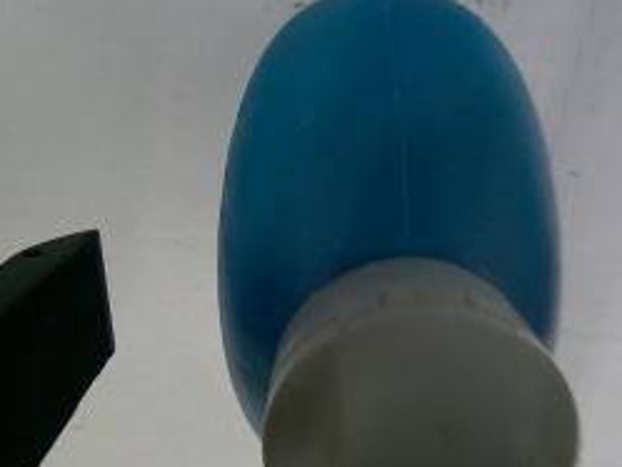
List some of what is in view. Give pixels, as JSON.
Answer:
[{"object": "bottle", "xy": [383, 153]}]

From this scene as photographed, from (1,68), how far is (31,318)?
195 mm

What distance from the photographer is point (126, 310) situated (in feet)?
0.854

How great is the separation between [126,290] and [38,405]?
187mm

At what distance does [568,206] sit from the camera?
0.787 feet

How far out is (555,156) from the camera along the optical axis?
0.233 m

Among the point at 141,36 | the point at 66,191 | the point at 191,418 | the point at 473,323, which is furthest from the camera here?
the point at 191,418

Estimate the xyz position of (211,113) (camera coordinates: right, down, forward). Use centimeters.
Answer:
(-4.2, -5.1, 23.1)

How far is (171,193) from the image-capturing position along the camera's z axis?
0.794ft

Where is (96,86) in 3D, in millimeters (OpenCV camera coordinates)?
(-90, -62, 228)

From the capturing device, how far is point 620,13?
0.214m

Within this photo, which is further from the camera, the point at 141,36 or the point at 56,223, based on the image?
the point at 56,223

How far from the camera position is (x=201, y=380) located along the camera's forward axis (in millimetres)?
272

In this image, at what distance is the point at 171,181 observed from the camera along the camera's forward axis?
0.240 meters

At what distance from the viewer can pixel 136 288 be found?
0.842ft

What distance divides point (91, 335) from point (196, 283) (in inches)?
6.55

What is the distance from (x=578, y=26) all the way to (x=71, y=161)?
0.728 ft

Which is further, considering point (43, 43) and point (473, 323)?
point (43, 43)
